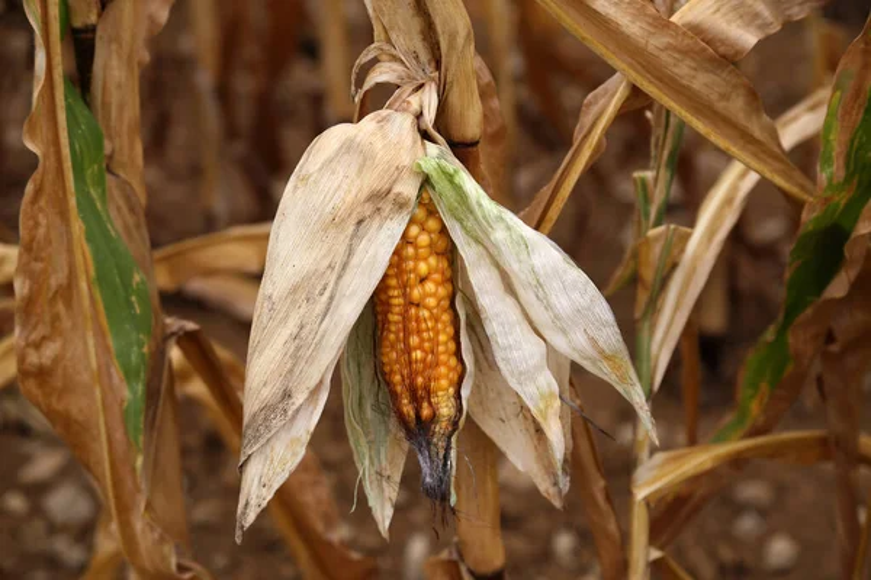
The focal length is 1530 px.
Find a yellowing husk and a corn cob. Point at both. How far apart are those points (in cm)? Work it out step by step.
Yellowing husk: at (318, 284), depth ≈ 71.2 cm
Corn cob: at (421, 341), depth ≈ 72.4 cm
Difference across the image ≈ 5.5 cm
Depth difference = 72.4 - 71.2 = 1.2 cm
Distance = √(difference across the image² + depth difference²) = √(5.5² + 1.2²) = 5.6 cm
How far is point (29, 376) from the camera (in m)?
0.865
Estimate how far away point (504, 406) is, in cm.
78.7
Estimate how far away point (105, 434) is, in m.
0.880
